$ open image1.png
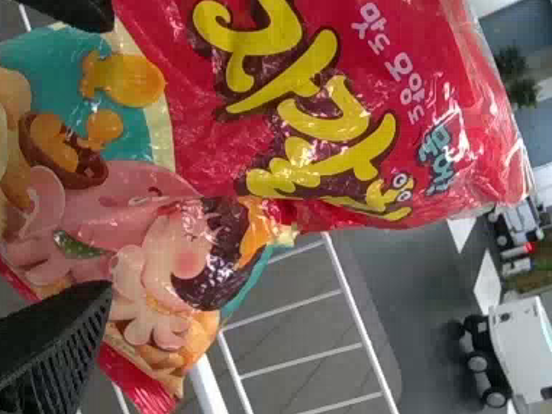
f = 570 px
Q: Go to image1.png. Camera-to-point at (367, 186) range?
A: 194 mm from the camera.
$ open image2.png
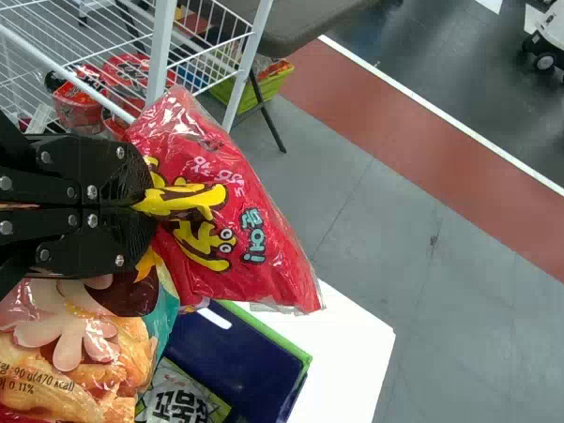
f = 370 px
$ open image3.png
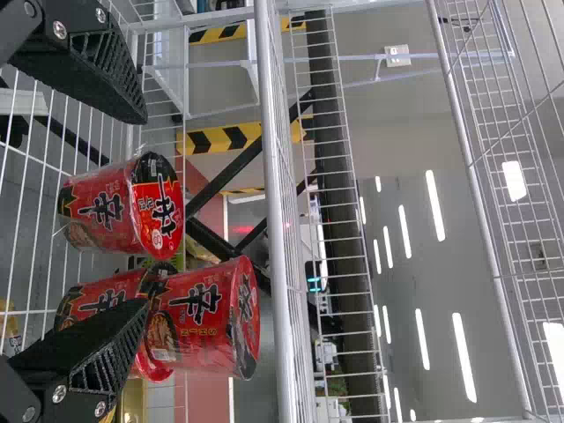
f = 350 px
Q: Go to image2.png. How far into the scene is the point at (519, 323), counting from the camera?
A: About 1611 mm from the camera.
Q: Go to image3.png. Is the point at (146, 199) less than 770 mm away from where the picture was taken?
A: yes
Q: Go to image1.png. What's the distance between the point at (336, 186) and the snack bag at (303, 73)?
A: It comes to 40 mm.
